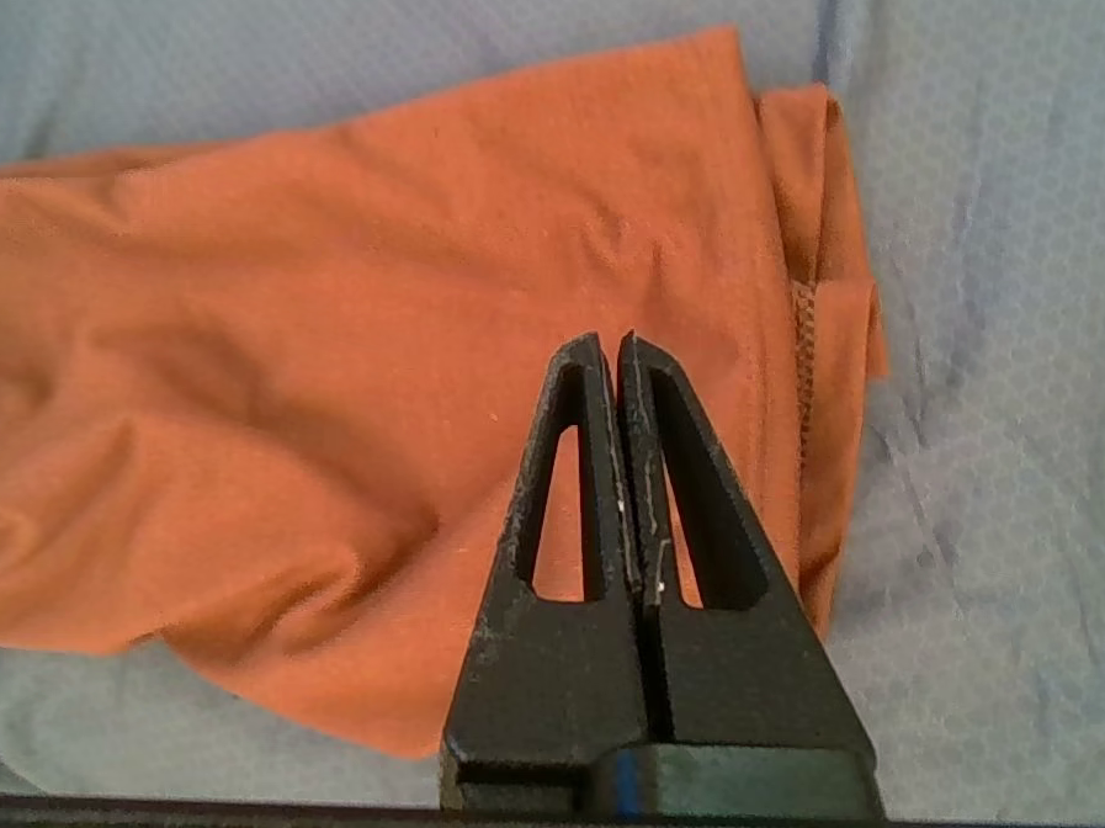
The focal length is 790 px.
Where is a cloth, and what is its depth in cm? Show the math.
Pixel: (185, 456)
Opposite edges: (251, 139), (368, 743)
Span in pixels = sqrt((368 - 251)^2 + (743 - 139)^2) = 615 px
True span: about 22.8 cm
Distance = focal length * true span / span in pixels = 790 * 22.8 / 615 = 29.3 cm
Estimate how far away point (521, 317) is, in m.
0.29
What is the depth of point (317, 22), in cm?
34.9
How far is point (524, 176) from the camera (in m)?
0.29
